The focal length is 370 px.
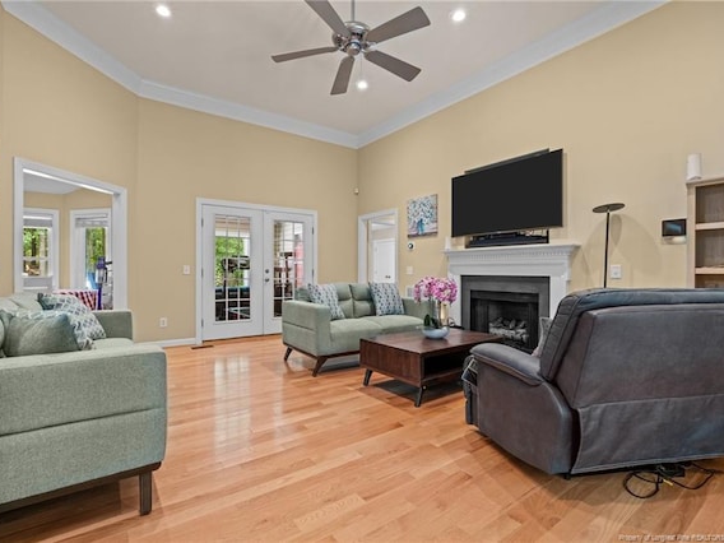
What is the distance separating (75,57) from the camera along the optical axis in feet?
12.5

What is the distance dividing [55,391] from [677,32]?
500cm

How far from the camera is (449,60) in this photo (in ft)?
14.6

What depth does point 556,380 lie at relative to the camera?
1.82 meters

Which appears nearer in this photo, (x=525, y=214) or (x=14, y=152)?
(x=14, y=152)

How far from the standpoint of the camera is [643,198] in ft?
11.4

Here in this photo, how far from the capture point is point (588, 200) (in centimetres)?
387

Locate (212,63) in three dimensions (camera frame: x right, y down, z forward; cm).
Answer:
(-181, -251, 439)

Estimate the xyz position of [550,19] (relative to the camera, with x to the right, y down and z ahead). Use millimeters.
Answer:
(1879, -2523, 3778)

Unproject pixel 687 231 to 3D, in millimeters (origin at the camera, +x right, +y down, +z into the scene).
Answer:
(2531, -312, 2976)

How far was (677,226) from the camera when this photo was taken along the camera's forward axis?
10.5 feet

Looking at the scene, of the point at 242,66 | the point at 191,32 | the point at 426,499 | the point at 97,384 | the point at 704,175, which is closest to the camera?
the point at 97,384

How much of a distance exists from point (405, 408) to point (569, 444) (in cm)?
126

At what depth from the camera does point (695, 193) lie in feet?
9.79

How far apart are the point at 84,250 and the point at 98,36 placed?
5.00 metres

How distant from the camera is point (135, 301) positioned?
472 centimetres

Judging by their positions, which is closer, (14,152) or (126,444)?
(126,444)

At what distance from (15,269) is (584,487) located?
14.6 ft

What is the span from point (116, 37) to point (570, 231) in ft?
17.3

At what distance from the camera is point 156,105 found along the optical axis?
4933 millimetres

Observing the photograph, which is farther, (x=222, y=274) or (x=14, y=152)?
(x=222, y=274)

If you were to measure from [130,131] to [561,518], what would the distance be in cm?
569

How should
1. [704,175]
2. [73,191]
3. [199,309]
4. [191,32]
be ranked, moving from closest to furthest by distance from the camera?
1. [704,175]
2. [191,32]
3. [199,309]
4. [73,191]
